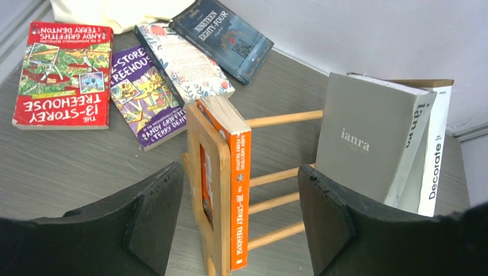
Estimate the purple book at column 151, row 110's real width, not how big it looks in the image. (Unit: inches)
3.8

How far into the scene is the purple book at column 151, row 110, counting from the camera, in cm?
46.0

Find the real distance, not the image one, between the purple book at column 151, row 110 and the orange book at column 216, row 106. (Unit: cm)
20.3

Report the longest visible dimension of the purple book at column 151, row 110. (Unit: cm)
19.9

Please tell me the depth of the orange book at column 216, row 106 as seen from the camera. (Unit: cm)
31.0

